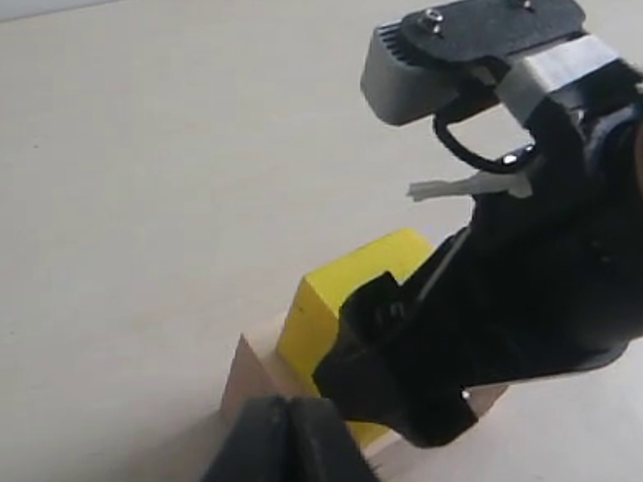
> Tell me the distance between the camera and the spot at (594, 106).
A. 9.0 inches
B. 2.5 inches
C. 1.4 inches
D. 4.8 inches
A. 9.0 inches
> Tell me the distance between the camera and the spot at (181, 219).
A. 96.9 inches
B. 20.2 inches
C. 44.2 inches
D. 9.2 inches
B. 20.2 inches
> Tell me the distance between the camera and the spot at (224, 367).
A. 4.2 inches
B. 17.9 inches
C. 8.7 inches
B. 17.9 inches
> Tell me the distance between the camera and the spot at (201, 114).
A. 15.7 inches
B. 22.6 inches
B. 22.6 inches
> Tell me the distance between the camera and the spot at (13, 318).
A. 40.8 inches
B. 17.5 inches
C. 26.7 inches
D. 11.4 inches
B. 17.5 inches
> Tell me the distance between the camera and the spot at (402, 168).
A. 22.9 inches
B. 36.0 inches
A. 22.9 inches
